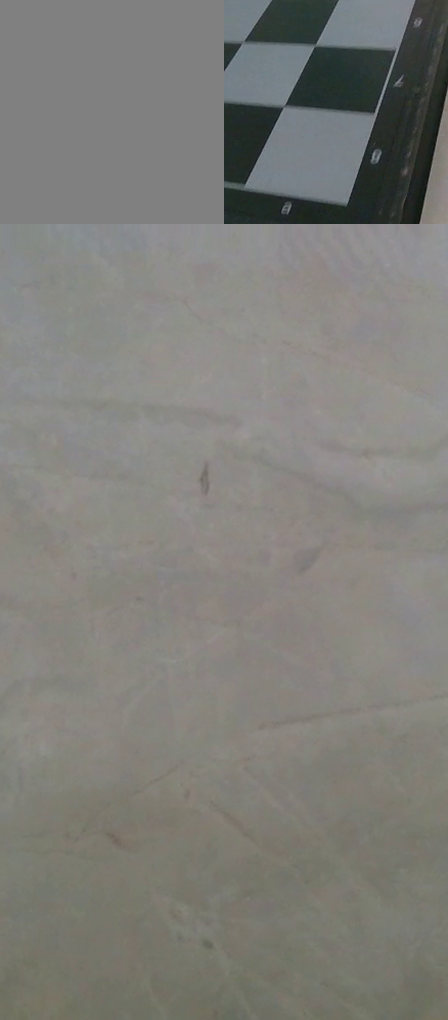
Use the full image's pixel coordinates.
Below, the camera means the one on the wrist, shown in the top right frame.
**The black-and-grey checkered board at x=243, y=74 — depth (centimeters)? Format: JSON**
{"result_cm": 19.5}

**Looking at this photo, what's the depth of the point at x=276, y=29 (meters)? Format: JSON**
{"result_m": 0.215}

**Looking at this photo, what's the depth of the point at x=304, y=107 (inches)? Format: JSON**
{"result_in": 6.7}

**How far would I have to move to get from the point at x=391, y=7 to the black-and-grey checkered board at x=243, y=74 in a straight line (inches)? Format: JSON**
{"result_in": 3.1}

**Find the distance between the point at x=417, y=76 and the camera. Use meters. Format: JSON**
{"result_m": 0.168}

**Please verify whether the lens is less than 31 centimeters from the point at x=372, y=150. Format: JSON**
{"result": true}

